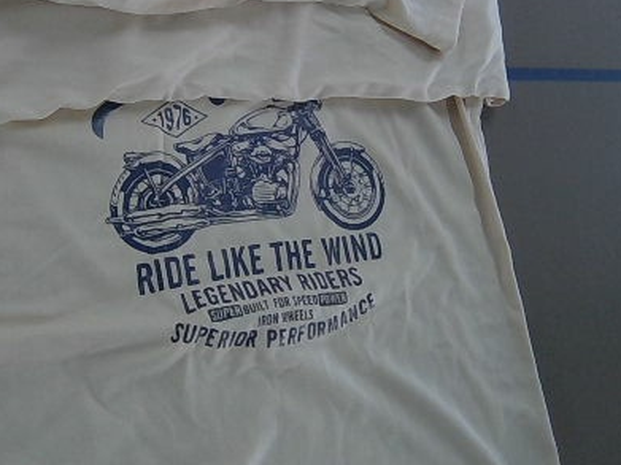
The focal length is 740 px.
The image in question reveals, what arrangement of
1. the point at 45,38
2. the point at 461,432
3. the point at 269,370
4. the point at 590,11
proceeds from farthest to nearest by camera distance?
the point at 590,11
the point at 461,432
the point at 269,370
the point at 45,38

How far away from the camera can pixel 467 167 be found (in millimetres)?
506

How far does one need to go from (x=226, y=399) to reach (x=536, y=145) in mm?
296

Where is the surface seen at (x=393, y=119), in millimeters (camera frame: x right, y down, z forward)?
(54, -74, 482)

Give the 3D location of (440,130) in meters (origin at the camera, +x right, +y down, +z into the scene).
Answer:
(0.088, -0.069, 0.499)

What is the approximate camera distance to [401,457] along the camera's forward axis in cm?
44.3

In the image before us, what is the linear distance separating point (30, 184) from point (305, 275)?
0.161 m

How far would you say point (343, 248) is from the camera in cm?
44.9

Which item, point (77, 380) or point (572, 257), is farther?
point (572, 257)

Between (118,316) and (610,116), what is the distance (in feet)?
1.365

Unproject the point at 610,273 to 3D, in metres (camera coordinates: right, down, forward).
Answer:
(0.220, 0.030, 0.557)

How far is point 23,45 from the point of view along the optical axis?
1.218 feet

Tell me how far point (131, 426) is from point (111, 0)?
0.221 meters

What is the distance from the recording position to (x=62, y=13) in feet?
1.260

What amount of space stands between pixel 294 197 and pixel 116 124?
0.112m

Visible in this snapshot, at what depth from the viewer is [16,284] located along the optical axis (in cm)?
35.6

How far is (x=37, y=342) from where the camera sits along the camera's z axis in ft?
1.172

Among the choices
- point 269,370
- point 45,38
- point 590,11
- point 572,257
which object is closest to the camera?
point 45,38

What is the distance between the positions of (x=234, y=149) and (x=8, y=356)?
0.163m

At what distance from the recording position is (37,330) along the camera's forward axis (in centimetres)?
35.8

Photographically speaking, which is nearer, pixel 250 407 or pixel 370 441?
pixel 250 407

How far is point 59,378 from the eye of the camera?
0.359 metres

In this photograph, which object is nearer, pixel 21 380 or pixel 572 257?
pixel 21 380
